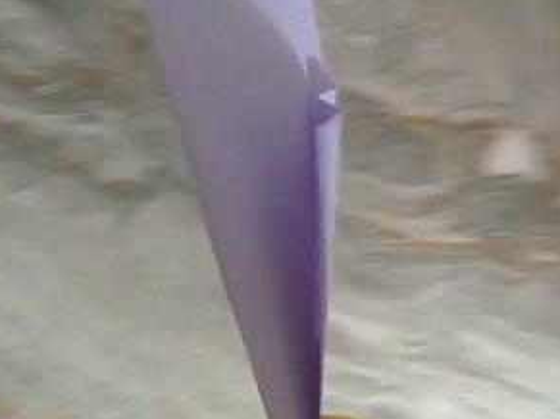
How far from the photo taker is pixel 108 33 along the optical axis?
9.29 inches

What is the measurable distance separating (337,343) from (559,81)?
11.9 cm

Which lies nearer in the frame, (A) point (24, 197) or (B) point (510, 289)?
(A) point (24, 197)

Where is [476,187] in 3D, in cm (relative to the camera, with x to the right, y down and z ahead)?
(6.7, -0.8, 25.8)

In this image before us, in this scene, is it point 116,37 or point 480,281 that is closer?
point 116,37

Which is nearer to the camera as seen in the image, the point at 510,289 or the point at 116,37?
the point at 116,37

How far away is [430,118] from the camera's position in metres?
0.253

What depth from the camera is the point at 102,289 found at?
0.242 m

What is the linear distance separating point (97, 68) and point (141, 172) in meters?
0.035

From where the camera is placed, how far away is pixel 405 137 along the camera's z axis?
0.253 m

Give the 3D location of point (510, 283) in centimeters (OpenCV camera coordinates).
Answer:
(8.0, 2.6, 26.2)

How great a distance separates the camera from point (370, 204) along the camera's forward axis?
0.829ft

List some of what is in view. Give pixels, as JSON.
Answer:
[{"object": "paper plane", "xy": [231, 4]}]

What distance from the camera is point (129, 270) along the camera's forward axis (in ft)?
0.796

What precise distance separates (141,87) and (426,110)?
0.094 meters

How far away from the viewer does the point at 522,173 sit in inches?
10.23

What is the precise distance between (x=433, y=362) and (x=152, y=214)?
0.108 metres

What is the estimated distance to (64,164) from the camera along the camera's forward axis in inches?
9.33
